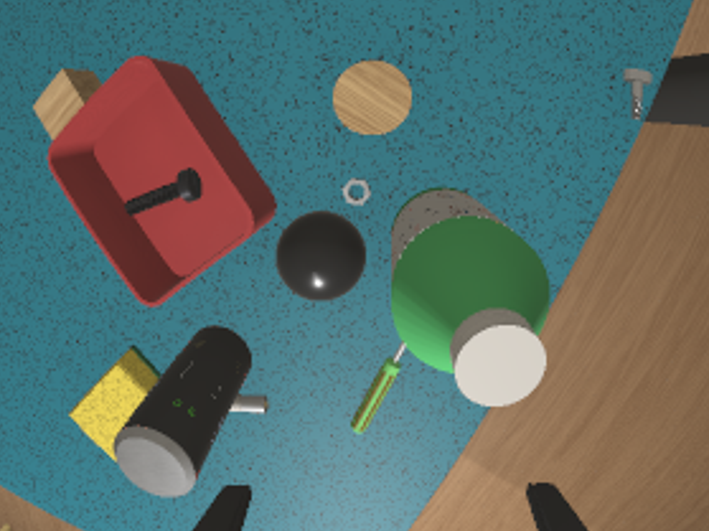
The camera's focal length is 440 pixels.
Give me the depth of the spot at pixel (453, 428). 33.8cm
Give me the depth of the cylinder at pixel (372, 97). 24.7cm
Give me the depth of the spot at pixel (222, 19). 25.7cm
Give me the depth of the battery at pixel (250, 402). 33.0cm
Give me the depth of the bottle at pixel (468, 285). 14.9cm
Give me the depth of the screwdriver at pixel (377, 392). 31.8cm
